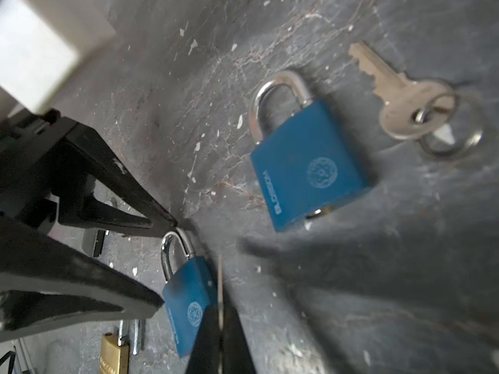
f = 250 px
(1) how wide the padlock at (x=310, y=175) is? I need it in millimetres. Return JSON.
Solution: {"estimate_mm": 36}
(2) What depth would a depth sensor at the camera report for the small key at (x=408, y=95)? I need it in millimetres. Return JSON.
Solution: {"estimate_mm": 82}
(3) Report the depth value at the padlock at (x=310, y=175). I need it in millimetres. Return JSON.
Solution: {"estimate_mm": 89}
